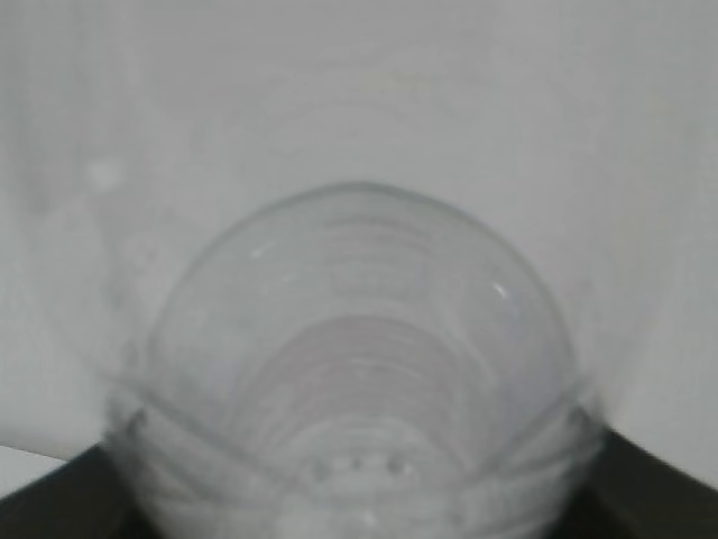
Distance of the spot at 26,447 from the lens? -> The spot at 26,447 has a depth from the camera of 44.3cm.
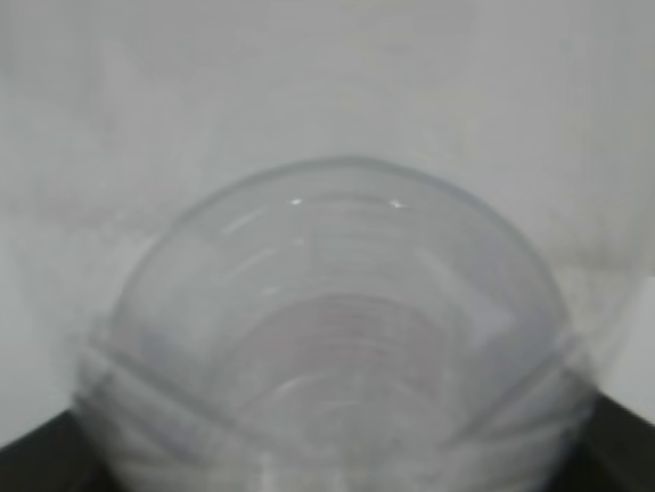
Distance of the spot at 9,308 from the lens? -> The spot at 9,308 has a depth from the camera of 27.4cm.
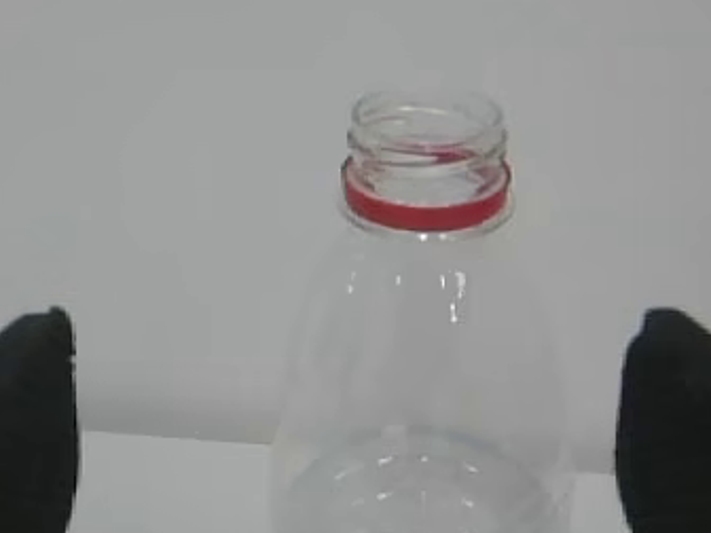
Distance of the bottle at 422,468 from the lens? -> The bottle at 422,468 has a depth from the camera of 20.6cm.
